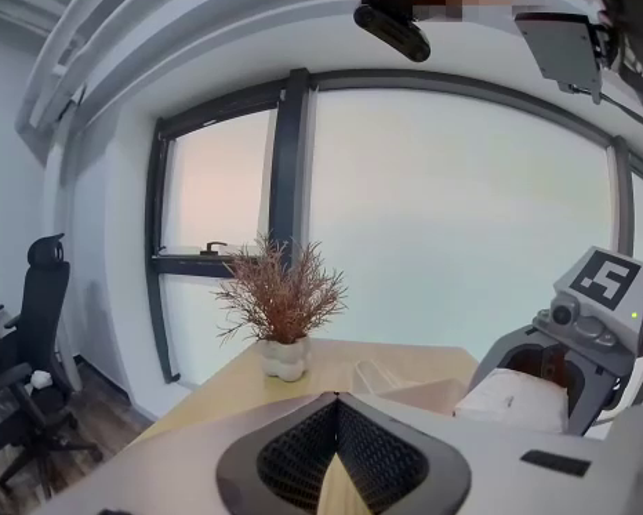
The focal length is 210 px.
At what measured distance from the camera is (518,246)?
692mm

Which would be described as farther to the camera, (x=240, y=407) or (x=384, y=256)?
(x=384, y=256)

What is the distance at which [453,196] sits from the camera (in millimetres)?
765

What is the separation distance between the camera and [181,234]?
1.107m

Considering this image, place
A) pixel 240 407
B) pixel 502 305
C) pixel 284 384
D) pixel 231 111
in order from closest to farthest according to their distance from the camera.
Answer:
pixel 240 407 < pixel 284 384 < pixel 502 305 < pixel 231 111

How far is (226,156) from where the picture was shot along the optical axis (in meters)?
0.992

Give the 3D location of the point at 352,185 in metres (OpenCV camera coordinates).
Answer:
(0.129, -0.307, 0.873)

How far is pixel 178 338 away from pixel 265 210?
104.9 cm

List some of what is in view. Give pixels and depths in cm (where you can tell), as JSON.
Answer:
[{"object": "wide window", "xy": [458, 210]}, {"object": "chair", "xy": [40, 301]}, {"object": "wooden table", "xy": [211, 399], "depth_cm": 30.2}, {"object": "plant", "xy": [282, 298], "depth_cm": 34.0}]

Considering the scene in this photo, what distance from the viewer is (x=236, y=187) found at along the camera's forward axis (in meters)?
0.985

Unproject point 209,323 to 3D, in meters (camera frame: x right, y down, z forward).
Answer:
(-0.655, 0.366, 1.091)

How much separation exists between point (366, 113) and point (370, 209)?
0.440 metres

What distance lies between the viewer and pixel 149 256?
3.628 ft

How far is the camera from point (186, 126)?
39.39 inches

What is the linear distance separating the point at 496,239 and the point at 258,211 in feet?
3.445

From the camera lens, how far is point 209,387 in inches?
13.31

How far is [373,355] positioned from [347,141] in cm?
85.5

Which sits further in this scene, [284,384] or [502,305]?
[502,305]
